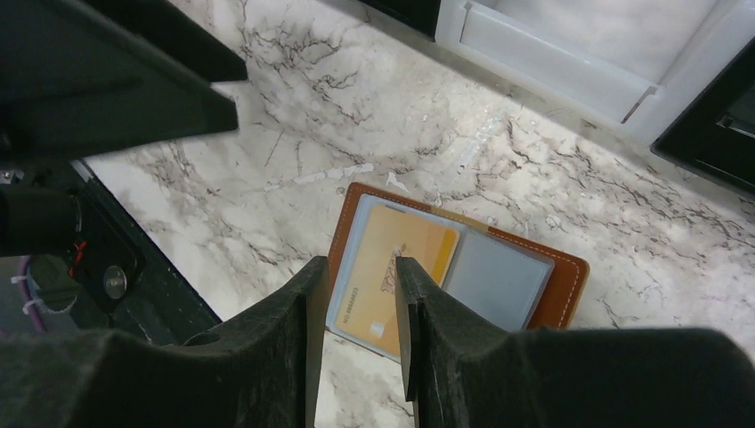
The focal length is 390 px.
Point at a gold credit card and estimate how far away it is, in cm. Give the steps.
Location: (401, 234)
Opposite edges: (371, 344), (418, 215)
Size in the image = √((418 − 371)² + (344 − 215)²) = 137 px
Physical size ≈ 8.7 cm
Distance from the camera = focal length × physical size / size in the image = 390 × 8.7 / 137 = 24.8 cm
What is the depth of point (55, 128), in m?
0.134
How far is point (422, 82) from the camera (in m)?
0.246
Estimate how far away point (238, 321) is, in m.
0.086
